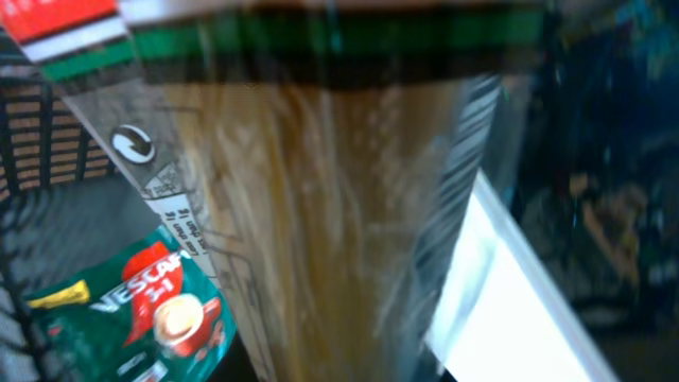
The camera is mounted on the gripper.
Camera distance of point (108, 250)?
45.2 centimetres
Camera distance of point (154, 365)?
38.6 centimetres
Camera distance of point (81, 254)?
43.2 centimetres
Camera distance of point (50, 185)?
43.0 centimetres
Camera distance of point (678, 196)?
47.8 centimetres
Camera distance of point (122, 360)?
37.3 centimetres
